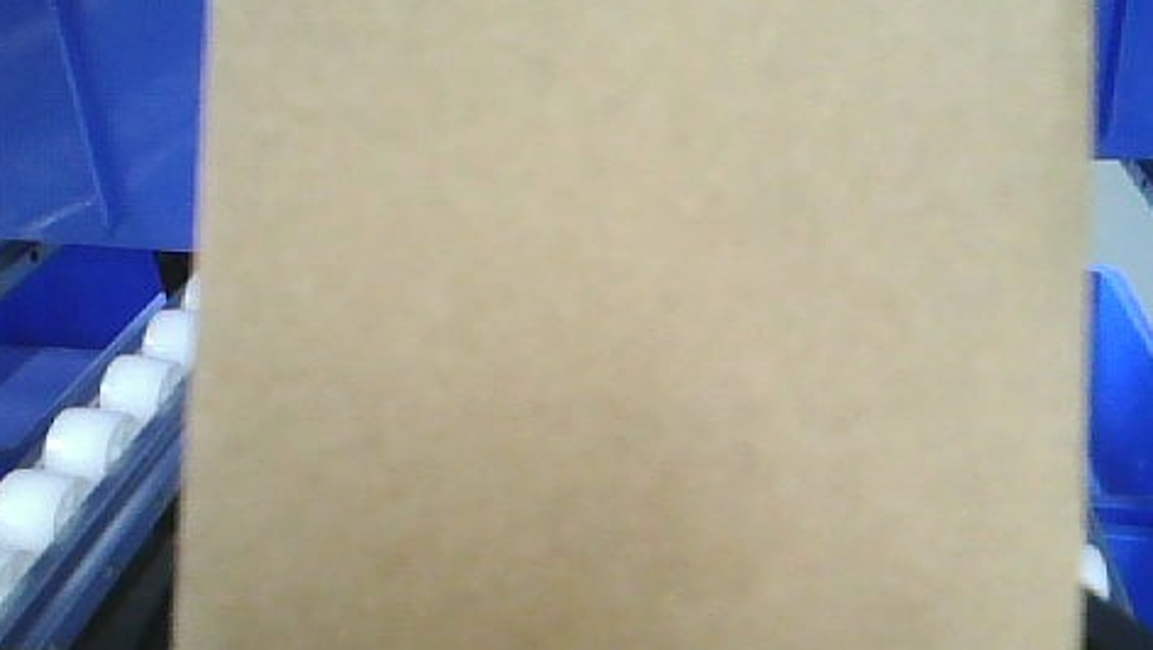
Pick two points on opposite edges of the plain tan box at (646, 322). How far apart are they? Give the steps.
True span ≈ 5.4 cm
Endpoints: (202, 314), (1084, 331)
Span in the image = √((1084 - 202)² + (331 - 314)²) = 882 px
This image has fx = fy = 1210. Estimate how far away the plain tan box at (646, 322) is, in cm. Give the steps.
Distance from the camera = focal length · true span / span in the image = 1210 · 5.4 / 882 = 7.4 cm
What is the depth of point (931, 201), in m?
0.073
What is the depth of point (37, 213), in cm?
55.2
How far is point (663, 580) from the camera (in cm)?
7.5
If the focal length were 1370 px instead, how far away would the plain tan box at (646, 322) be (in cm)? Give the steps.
Distance from the camera = focal length · true span / span in the image = 1370 · 5.4 / 882 = 8.4 cm
